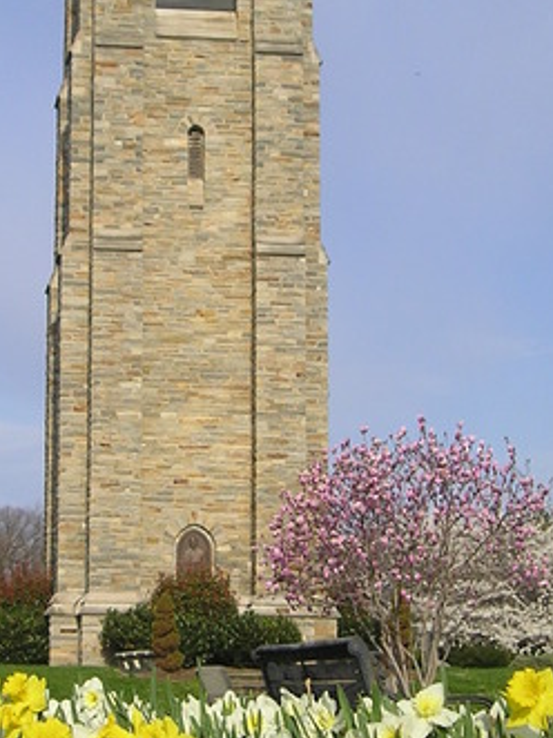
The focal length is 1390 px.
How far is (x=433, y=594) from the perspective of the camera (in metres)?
22.0

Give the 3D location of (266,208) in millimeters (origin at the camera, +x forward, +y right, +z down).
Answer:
(28750, -218, -3298)

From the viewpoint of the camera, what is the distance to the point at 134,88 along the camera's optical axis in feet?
94.9

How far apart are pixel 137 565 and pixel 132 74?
10.2m

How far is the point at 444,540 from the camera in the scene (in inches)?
807

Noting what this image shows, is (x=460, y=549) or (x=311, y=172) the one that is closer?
(x=460, y=549)

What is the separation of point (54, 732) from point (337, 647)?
4.09 m

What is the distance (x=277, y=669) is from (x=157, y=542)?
2005 cm

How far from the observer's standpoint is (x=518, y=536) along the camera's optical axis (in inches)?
830

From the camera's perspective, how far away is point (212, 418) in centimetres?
2808

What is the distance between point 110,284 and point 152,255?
4.14 ft

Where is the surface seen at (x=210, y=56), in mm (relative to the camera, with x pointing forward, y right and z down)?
(29567, -1403, -6605)

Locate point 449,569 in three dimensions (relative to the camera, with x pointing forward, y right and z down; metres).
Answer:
(20.43, 2.50, 2.92)

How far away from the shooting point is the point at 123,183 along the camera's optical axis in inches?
1122

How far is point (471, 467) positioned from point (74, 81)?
522 inches

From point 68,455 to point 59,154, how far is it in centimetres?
803

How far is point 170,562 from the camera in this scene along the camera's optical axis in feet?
89.6

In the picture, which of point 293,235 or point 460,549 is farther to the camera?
point 293,235

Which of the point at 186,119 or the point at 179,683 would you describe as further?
the point at 186,119

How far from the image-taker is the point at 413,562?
2081 cm

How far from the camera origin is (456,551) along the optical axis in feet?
69.2
